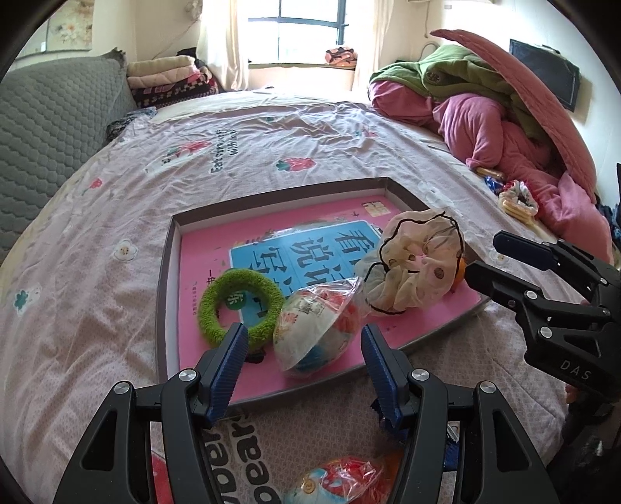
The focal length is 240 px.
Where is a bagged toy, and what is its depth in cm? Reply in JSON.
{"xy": [314, 330], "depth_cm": 13.6}
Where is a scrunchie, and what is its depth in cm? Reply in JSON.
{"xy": [411, 264], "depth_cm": 19.0}
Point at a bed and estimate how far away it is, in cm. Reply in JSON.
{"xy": [117, 202], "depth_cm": 30.9}
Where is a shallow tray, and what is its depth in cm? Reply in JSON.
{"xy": [171, 248], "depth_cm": 22.7}
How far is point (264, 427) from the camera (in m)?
0.135
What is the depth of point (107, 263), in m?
0.217
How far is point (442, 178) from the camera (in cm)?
41.2
